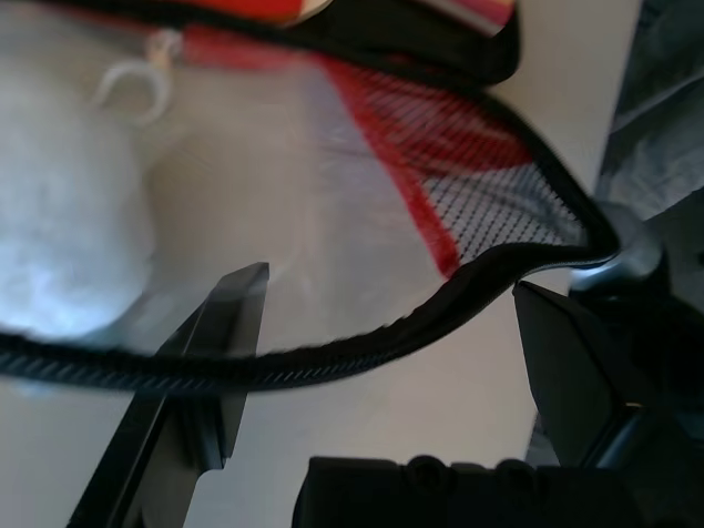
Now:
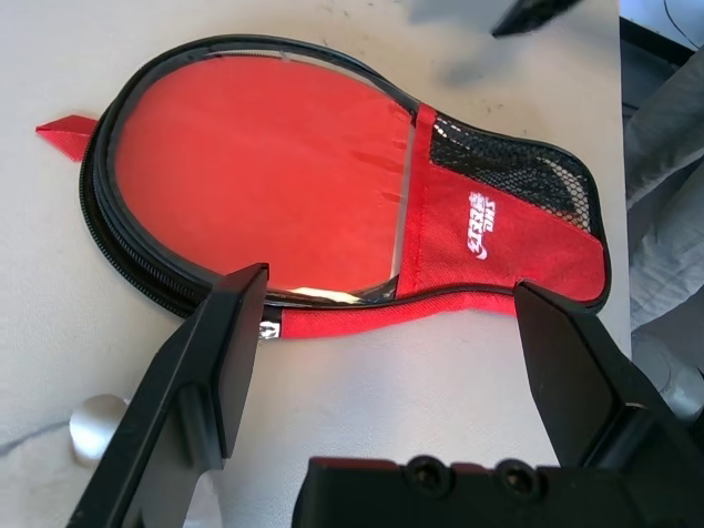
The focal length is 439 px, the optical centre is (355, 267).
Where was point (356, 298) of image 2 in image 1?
moved
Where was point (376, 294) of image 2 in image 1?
moved
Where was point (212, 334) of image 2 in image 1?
on the gripper
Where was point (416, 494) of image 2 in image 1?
on the gripper
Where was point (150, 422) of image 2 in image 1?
on the gripper
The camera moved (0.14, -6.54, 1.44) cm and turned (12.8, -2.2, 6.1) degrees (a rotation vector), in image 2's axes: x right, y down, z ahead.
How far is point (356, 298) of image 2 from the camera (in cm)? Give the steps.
Same point in image 1: it moved, so can't triangulate
Depth by eye ~ 21.5 cm
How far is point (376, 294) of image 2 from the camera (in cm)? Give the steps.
Same point in image 1: it moved, so can't triangulate
Depth by eye ~ 21.9 cm
